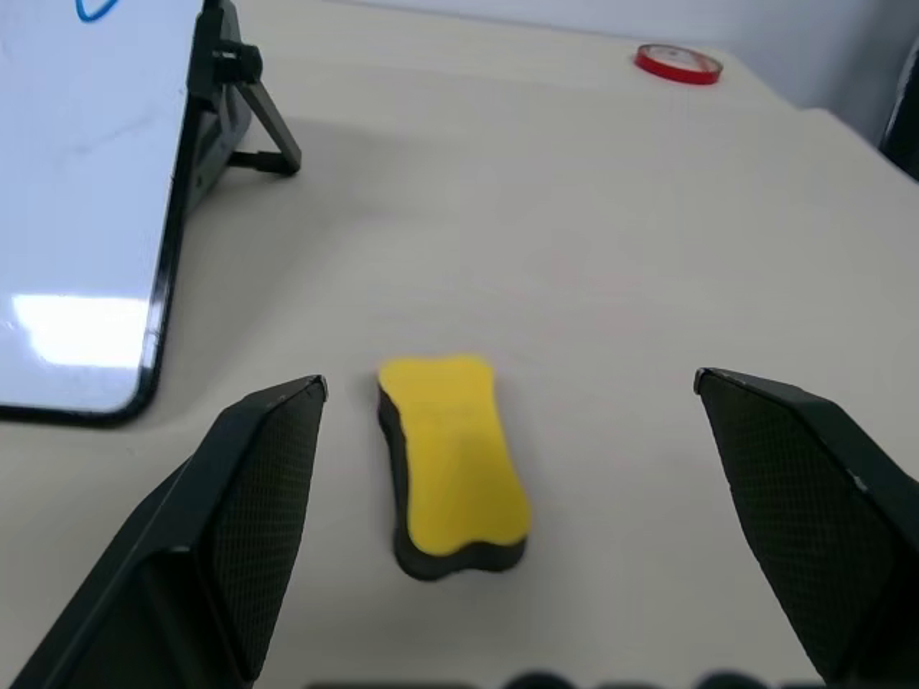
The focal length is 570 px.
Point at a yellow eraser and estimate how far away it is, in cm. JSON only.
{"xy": [461, 498], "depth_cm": 15.4}
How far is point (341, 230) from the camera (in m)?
0.251
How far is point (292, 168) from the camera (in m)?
0.276
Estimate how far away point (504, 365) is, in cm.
20.3
